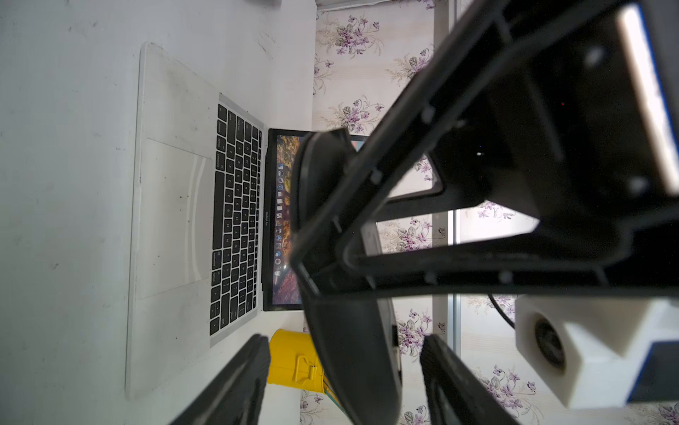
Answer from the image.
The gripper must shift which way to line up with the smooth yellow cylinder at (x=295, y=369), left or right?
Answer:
Left.
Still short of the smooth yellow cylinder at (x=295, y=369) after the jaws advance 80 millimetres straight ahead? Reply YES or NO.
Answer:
YES.
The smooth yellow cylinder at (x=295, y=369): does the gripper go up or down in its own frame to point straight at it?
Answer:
Down.
